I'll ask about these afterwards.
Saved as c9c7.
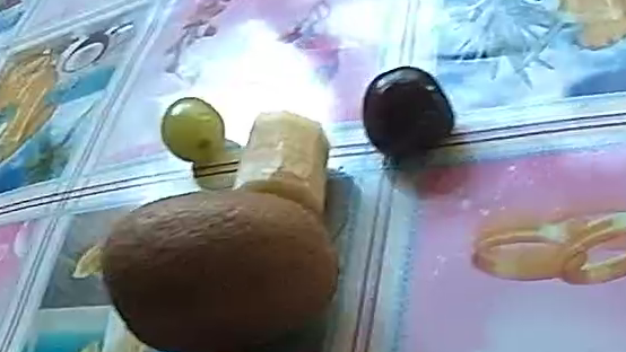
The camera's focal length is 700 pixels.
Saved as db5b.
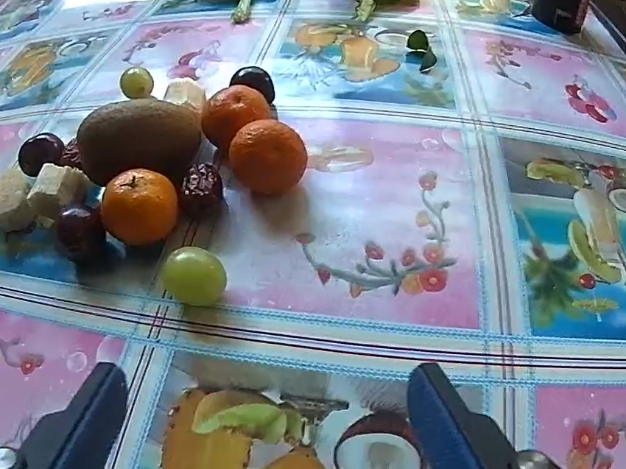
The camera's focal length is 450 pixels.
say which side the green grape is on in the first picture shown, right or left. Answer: Left.
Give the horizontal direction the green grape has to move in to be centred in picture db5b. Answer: Right.
